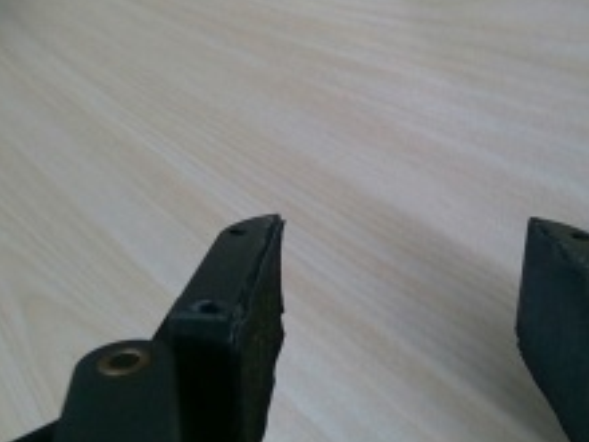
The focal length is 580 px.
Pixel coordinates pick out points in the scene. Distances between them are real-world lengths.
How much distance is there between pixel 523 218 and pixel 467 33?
0.062 m

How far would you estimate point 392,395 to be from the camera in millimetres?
140

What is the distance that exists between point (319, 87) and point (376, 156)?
3.6 cm

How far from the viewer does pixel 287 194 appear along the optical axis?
178 millimetres

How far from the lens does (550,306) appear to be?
0.086 m

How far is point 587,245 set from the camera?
0.276ft

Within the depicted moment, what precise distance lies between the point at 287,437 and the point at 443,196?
74 mm

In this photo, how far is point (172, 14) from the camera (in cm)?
24.4

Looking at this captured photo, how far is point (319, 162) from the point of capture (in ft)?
0.582

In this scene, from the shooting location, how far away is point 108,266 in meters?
0.205

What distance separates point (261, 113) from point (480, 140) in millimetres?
77

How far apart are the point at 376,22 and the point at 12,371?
171mm

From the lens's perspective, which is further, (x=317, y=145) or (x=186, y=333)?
(x=317, y=145)

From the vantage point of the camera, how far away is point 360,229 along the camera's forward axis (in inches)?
6.35

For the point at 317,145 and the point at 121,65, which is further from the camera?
the point at 121,65

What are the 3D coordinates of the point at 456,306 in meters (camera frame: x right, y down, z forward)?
(0.040, 0.021, 0.140)

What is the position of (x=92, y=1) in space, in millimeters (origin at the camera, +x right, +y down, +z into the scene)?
(-94, -103, 280)

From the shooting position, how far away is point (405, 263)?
0.151 metres

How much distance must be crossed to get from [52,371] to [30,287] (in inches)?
1.45

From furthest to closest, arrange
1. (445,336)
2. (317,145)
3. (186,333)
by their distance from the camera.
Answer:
(317,145)
(445,336)
(186,333)

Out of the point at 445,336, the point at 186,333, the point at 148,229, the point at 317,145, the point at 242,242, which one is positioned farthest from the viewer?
the point at 148,229

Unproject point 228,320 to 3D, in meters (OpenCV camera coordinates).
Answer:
(-0.008, 0.012, 0.072)

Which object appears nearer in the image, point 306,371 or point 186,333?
point 186,333
